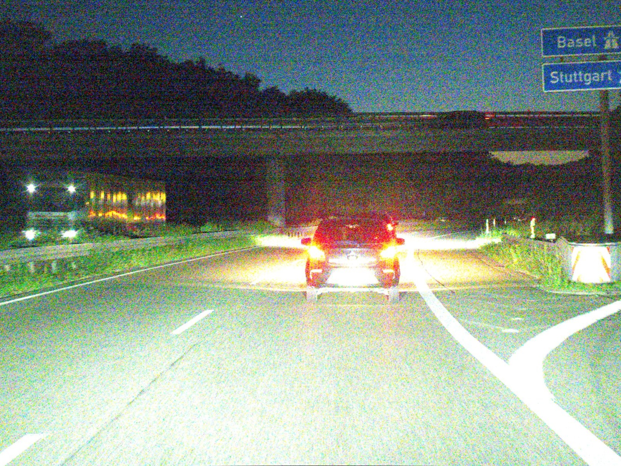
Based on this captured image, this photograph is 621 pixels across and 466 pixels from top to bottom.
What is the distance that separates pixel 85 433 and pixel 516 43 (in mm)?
26266

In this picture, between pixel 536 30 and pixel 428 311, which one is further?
pixel 536 30

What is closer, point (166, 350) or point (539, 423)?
point (539, 423)

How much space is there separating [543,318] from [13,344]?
8267 mm

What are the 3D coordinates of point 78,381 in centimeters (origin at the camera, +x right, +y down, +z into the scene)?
(-205, 130, 1175)

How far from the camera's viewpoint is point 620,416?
1009cm

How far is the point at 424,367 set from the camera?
13.1 metres

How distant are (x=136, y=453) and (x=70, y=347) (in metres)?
6.62

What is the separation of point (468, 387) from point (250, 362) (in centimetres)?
263

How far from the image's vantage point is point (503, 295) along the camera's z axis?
969 inches

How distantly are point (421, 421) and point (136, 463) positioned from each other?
261 centimetres

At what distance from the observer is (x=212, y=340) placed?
15730 millimetres

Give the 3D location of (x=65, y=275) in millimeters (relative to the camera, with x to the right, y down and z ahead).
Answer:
(-5216, 898, 28358)

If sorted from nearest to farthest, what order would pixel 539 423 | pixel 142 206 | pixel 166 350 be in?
pixel 539 423, pixel 166 350, pixel 142 206

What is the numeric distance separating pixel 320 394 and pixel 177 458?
3002 millimetres

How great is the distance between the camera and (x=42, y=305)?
2117 cm

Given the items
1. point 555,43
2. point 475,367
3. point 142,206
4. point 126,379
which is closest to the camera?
point 126,379

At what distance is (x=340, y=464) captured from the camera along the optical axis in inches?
320

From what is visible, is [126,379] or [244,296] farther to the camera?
[244,296]

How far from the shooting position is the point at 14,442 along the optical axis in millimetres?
8714

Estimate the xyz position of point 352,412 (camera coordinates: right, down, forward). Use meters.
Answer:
(0.32, 1.35, 10.12)

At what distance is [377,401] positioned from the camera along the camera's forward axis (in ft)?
35.3

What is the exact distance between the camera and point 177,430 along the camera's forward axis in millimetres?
9186
